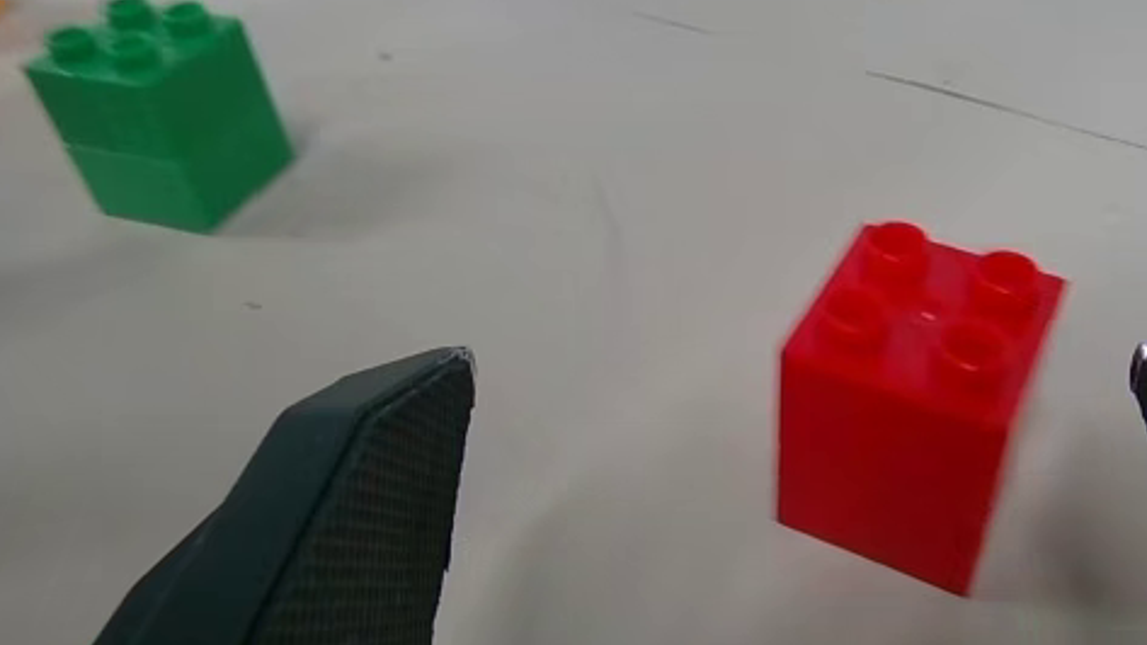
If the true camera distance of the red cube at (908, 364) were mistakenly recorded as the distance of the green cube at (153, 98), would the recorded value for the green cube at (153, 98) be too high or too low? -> Too low.
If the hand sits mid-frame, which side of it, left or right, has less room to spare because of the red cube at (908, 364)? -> Right.
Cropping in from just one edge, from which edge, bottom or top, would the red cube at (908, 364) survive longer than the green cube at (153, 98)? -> Top.
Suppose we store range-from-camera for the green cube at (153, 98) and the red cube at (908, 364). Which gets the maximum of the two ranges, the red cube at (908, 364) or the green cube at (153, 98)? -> The green cube.
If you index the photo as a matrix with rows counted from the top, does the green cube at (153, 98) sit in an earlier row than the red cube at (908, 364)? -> Yes.
